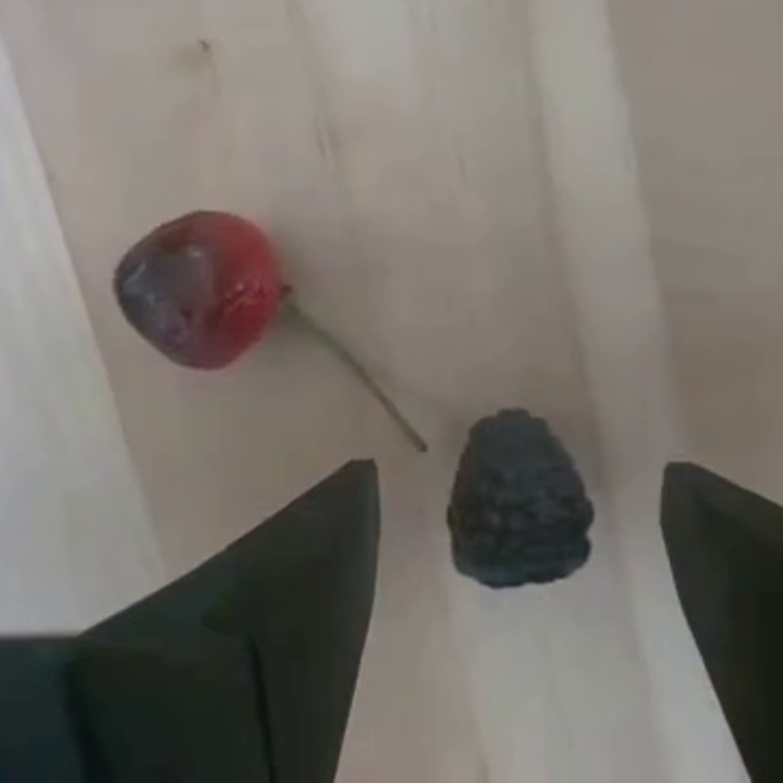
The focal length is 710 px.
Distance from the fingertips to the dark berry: 0.1 in.
